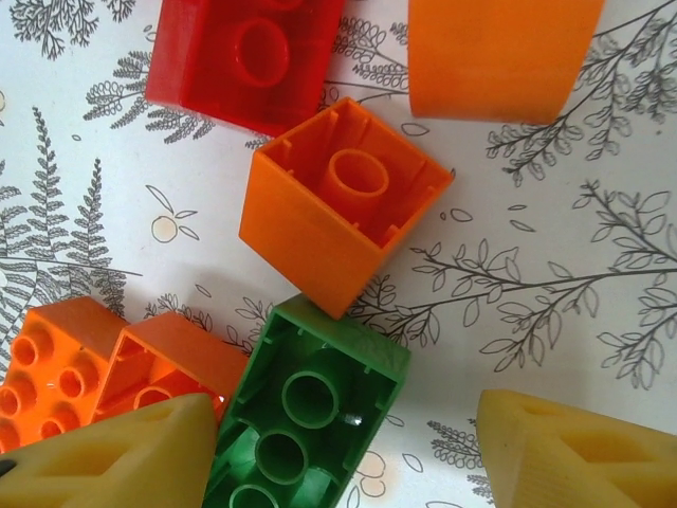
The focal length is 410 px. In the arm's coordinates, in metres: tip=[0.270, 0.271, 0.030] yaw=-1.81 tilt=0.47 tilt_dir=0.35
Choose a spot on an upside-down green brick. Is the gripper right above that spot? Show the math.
Upside-down green brick: at (307, 407)
Spot straight below the gripper: (346, 411)
Offset right in the picture ≈ -0.008 m
Offset up in the picture ≈ 0.001 m
Picture right, in the arm's axes = (cos(yaw), sin(yaw)) = (cos(-1.81), sin(-1.81)) = (-0.237, -0.972)
Picture up, in the arm's axes = (-sin(yaw), cos(yaw)) = (0.972, -0.237)
Move = offset right × picture right + offset up × picture up = -0.008 × (-0.237, -0.972) + 0.001 × (0.972, -0.237) = (0.003, 0.008) m
New position = tip + move = (0.270, 0.271) + (0.003, 0.008) = (0.273, 0.279) m
Distance to move = √(0.003² + 0.008²) = 0.009 m
Lined up (within 0.02 m)? 0.009 < 0.02, so yes
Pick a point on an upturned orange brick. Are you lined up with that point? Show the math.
Upturned orange brick: at (344, 201)
Spot straight below the gripper: (346, 411)
Offset right in the picture ≈ 0.003 m
Offset up in the picture ≈ 0.046 m
Picture right, in the arm's axes = (cos(yaw), sin(yaw)) = (cos(-1.81), sin(-1.81)) = (-0.237, -0.972)
Picture up, in the arm's axes = (-sin(yaw), cos(yaw)) = (0.972, -0.237)
Move = offset right × picture right + offset up × picture up = 0.003 × (-0.237, -0.972) + 0.046 × (0.972, -0.237) = (0.044, -0.014) m
New position = tip + move = (0.270, 0.271) + (0.044, -0.014) = (0.314, 0.257) m
Distance to move = √(0.044² + (-0.014)²) = 0.046 m
Lined up (within 0.02 m)? 0.046 ≥ 0.02, so no
